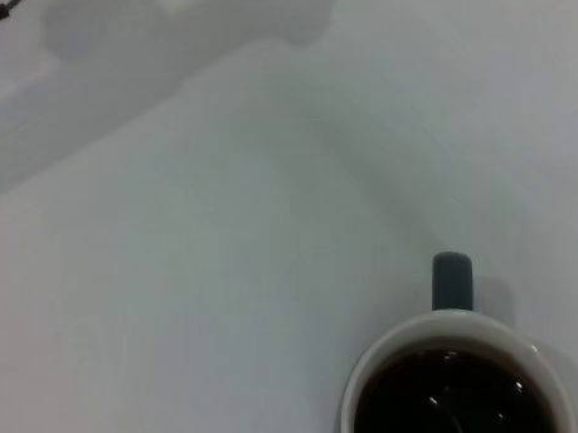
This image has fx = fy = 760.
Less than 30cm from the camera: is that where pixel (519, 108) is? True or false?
false

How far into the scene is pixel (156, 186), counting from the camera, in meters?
Approximately 0.409m.

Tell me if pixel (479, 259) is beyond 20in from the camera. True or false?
false

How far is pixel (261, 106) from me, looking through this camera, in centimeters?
42.6cm or so.

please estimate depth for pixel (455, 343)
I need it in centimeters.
28.6cm, roughly.

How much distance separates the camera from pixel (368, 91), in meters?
I'd say 0.422m.

